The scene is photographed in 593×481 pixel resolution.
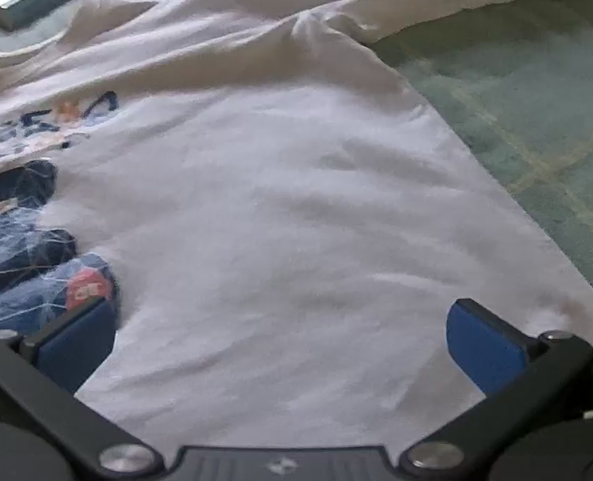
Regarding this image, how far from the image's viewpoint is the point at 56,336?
0.11 metres

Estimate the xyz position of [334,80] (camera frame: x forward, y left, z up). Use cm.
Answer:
(27.1, -2.0, 8.5)

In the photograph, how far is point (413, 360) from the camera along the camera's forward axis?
0.573 feet

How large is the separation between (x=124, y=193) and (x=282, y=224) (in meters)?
0.08

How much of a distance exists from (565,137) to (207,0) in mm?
242

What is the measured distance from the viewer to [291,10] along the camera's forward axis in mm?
311

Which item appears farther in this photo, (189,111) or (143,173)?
(189,111)

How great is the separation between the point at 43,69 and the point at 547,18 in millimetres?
361

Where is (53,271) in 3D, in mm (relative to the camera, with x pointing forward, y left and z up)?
(210, 105, -16)

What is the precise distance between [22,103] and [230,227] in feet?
0.60

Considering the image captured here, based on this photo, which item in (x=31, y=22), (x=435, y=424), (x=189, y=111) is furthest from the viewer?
(x=31, y=22)

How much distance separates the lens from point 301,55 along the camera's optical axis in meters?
0.28

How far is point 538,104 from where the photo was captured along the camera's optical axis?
10.23 inches

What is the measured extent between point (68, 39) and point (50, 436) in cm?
35.1

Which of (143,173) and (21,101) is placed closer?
(143,173)

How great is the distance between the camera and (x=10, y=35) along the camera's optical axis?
0.39m

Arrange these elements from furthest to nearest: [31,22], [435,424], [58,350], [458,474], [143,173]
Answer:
[31,22] > [143,173] > [435,424] > [58,350] > [458,474]

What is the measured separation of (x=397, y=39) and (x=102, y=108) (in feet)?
0.60

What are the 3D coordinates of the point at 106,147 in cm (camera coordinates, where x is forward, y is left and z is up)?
(25.4, 9.7, 4.6)

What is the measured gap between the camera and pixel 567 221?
21.0 cm

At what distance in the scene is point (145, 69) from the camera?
28.8 centimetres

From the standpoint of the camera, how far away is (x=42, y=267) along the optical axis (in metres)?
0.21
